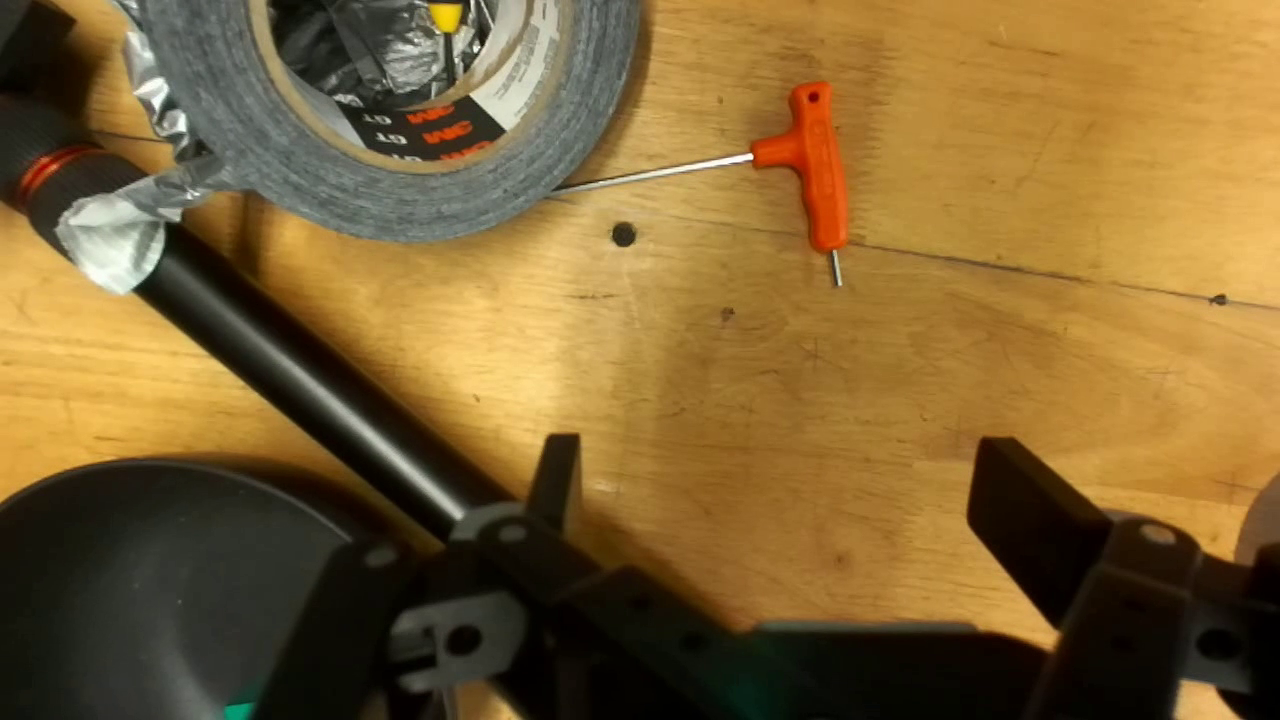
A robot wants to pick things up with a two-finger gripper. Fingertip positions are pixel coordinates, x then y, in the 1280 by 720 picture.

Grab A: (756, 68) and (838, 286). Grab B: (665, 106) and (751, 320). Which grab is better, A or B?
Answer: A

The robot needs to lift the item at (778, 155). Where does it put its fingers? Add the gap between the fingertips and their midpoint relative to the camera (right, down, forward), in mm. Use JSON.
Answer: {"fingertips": [[793, 63], [830, 279]], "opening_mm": 79, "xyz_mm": [61, -69, 268]}

